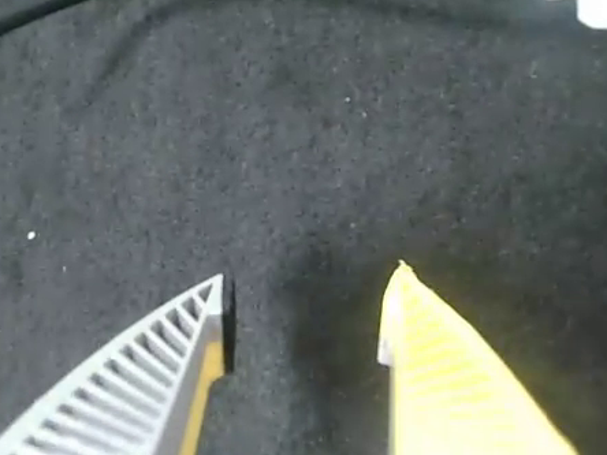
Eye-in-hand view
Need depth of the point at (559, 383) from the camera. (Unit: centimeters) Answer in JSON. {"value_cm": 13.0}
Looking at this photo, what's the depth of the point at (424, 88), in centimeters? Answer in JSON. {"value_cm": 13.7}
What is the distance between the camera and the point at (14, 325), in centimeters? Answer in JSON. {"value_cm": 15.5}
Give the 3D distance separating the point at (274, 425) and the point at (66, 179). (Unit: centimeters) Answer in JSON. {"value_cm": 7.8}
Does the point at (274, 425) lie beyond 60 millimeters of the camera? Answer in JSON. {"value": true}
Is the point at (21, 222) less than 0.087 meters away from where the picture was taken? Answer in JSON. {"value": false}
